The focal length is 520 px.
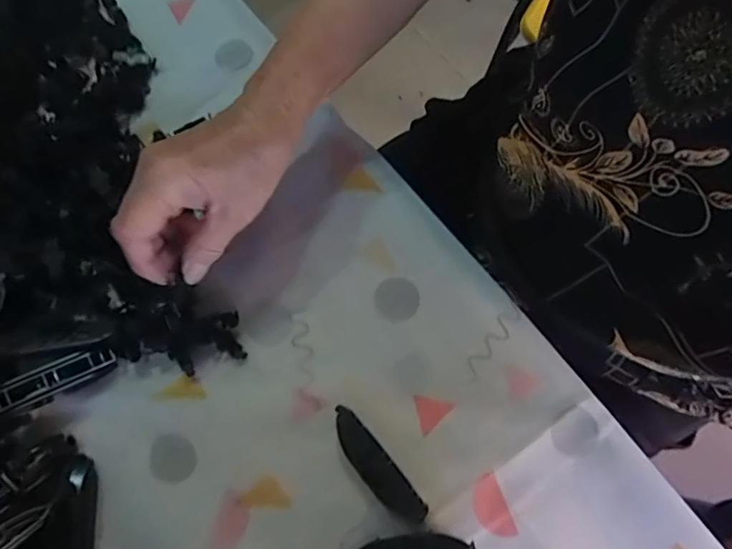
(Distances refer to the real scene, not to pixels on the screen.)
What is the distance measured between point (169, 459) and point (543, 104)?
12.69 inches

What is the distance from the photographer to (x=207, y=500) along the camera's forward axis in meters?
0.33

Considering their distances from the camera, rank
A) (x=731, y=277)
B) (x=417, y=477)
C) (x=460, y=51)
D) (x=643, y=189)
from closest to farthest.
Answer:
(x=731, y=277), (x=643, y=189), (x=417, y=477), (x=460, y=51)

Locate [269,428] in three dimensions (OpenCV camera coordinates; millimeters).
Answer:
(-63, 101, 340)

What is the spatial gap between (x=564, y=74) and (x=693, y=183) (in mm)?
92

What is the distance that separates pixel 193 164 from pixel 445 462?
23.8cm

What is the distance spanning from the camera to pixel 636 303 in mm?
313

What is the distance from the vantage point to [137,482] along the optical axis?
0.33m

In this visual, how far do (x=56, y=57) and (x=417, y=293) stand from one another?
342 mm

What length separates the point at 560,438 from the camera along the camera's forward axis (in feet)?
1.10

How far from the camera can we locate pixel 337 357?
1.165ft

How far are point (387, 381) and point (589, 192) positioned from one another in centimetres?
17.4

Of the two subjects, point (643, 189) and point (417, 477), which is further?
point (417, 477)

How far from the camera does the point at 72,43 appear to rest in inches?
16.27

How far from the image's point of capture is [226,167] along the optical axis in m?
0.30

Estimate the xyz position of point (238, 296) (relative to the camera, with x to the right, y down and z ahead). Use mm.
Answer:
(-89, 15, 359)

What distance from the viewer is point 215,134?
305 millimetres

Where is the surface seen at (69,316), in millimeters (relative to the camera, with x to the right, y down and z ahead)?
(-196, 28, 342)

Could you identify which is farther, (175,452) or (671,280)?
(175,452)

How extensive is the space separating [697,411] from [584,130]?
0.25 metres

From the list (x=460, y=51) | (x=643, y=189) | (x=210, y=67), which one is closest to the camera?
(x=643, y=189)

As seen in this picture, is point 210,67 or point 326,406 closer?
point 326,406

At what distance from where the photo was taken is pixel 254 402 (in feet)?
1.13
